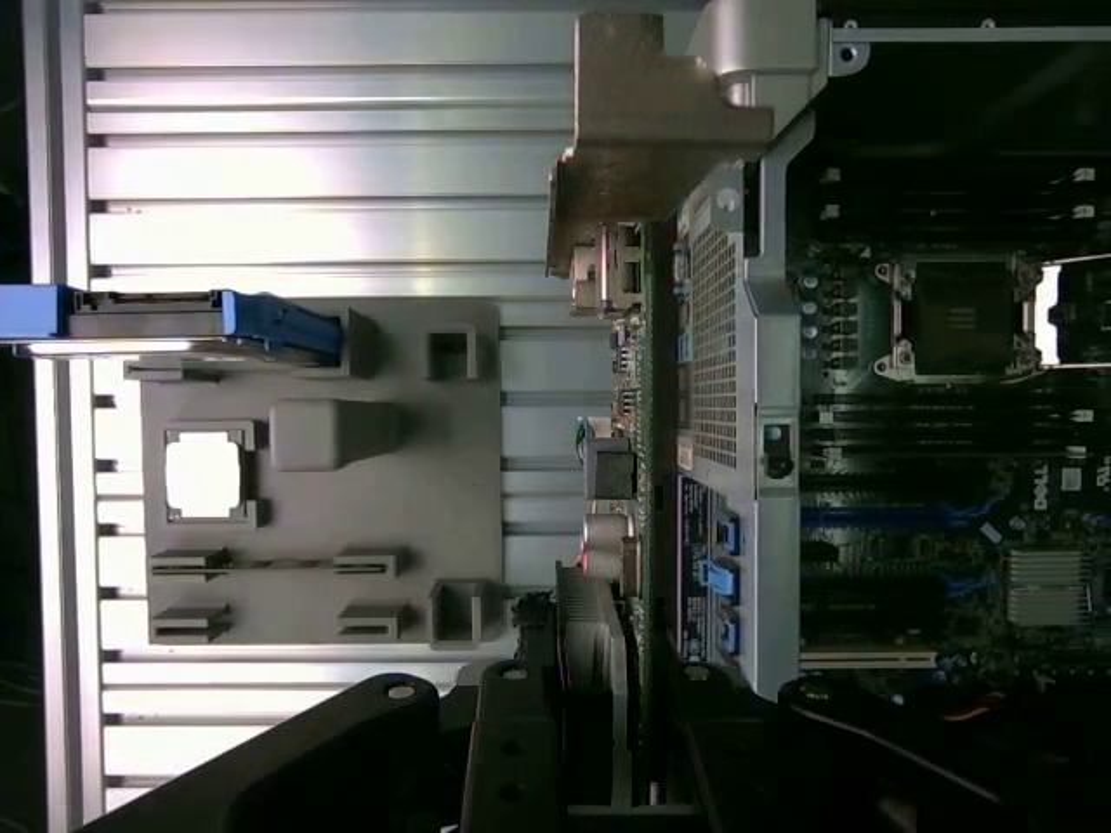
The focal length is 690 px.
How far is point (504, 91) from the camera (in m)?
0.411
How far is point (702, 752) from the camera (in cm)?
8.6
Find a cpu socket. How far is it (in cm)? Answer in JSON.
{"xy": [962, 308], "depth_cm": 39.6}
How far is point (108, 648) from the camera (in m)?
0.428
